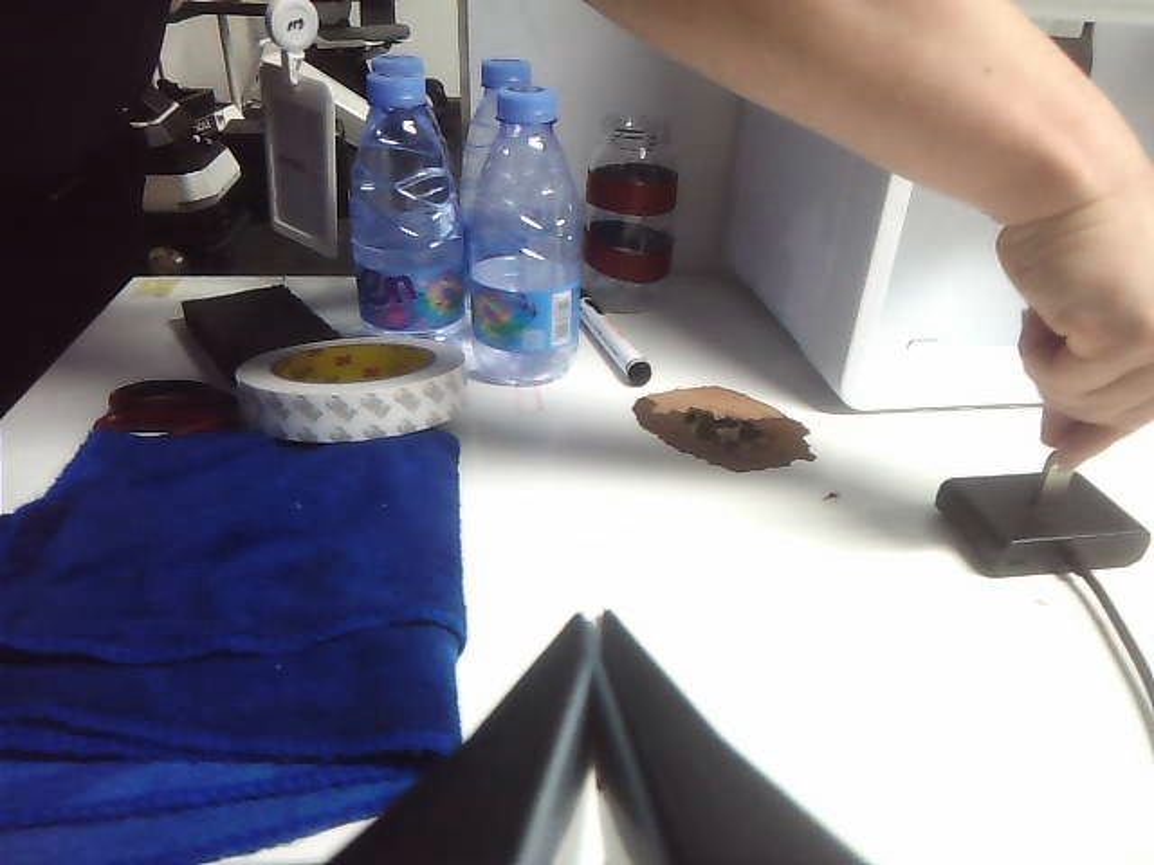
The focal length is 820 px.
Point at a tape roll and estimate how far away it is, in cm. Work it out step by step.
Location: (354, 388)
Edges: (240, 401), (463, 379)
Size in pixels = sqrt((463 - 240)**2 + (401 - 379)**2) = 224 px
Physical size ~ 10.6 cm
Distance = focal length * physical size / size in pixels = 820 * 10.6 / 224 = 38.8 cm
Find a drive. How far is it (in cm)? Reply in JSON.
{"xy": [1053, 482], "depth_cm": 35.9}
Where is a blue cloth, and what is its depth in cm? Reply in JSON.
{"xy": [215, 611], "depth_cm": 29.1}
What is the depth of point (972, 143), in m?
0.270
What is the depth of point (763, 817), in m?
0.061
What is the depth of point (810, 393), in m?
0.492
